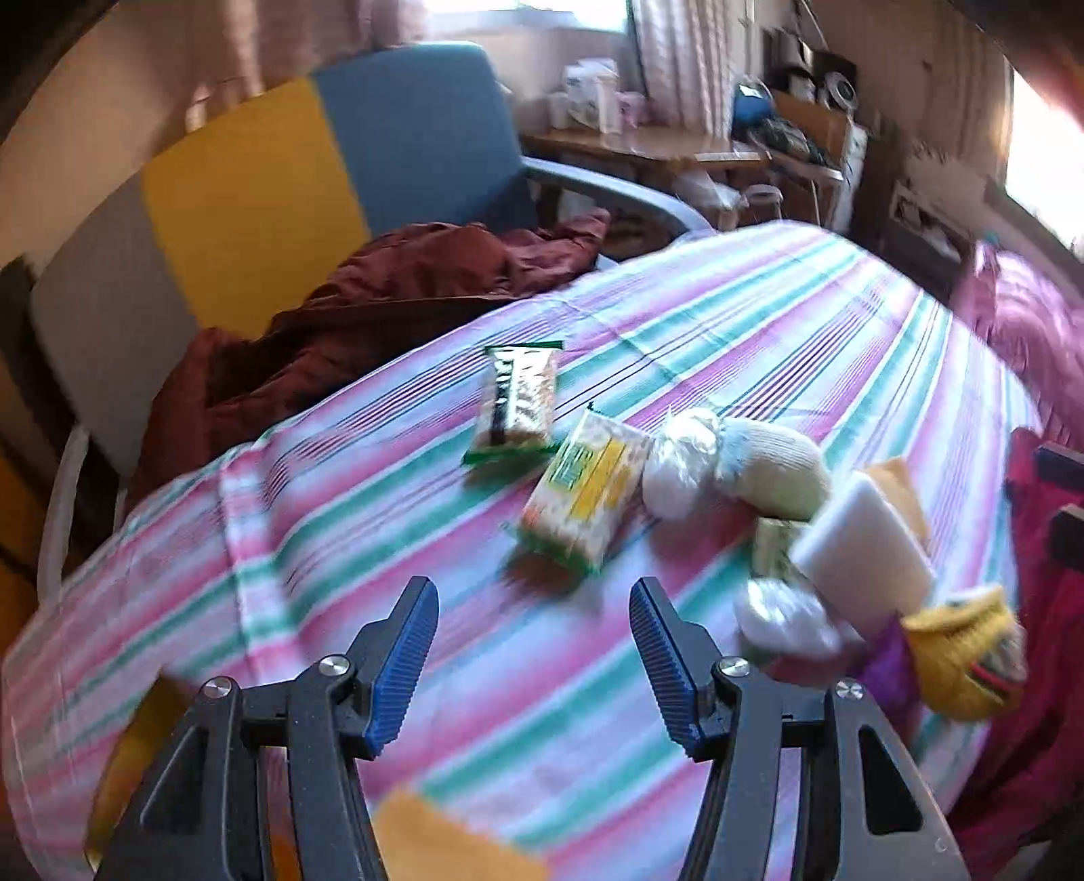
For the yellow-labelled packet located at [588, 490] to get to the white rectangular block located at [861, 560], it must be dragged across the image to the right.
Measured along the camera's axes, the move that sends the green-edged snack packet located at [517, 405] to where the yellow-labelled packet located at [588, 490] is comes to 4 cm to the right, 5 cm down and 4 cm back.
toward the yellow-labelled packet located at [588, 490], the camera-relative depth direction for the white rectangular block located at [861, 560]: farther
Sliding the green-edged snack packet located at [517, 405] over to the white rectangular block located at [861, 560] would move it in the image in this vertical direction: down.
